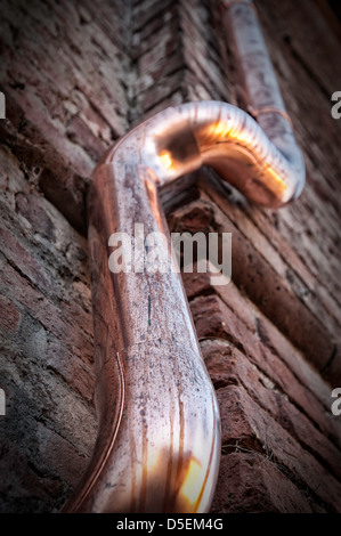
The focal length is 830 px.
the curved pipe elbow at pixel <217, 149> distance from lens: 1.49m
closest between the spot at pixel <141, 216> and the spot at pixel <144, 107>: the spot at pixel <141, 216>
depth of the spot at pixel <143, 249>: 1.21m
measured depth of the spot at pixel <178, 429>: 0.98m
